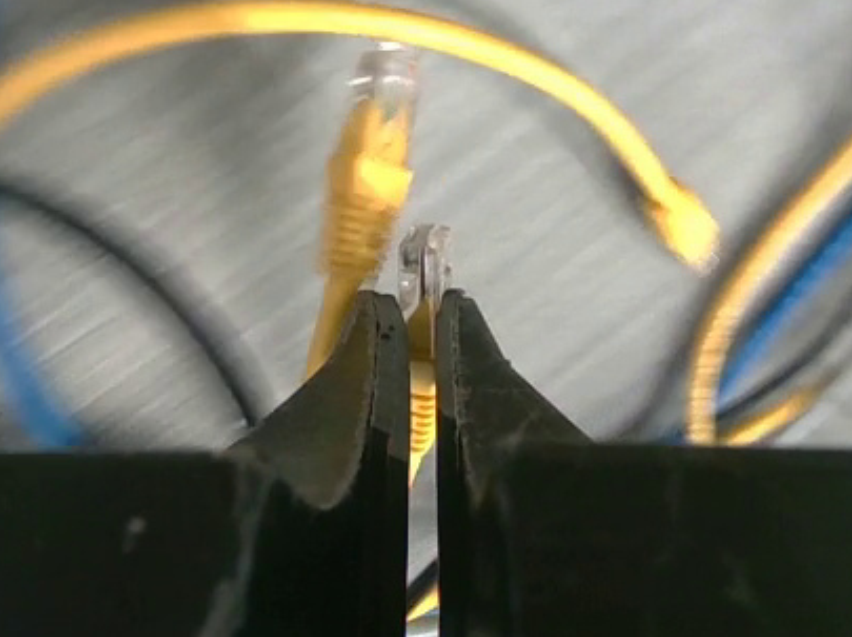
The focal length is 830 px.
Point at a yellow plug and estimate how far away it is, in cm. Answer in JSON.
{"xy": [369, 177], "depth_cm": 13.7}
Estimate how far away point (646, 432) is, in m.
0.281
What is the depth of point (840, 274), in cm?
27.4
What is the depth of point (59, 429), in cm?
20.0
